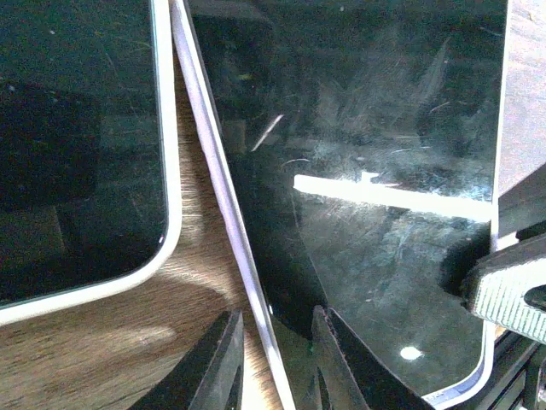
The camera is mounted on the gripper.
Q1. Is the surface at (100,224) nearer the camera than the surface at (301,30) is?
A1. yes

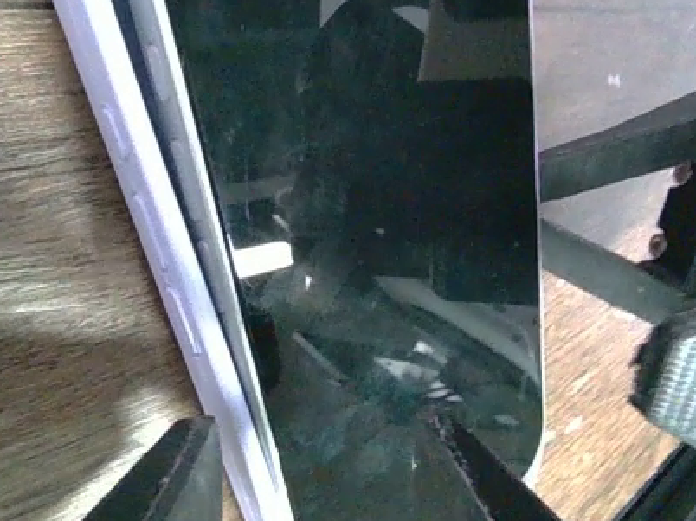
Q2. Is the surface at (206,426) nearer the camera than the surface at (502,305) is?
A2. yes

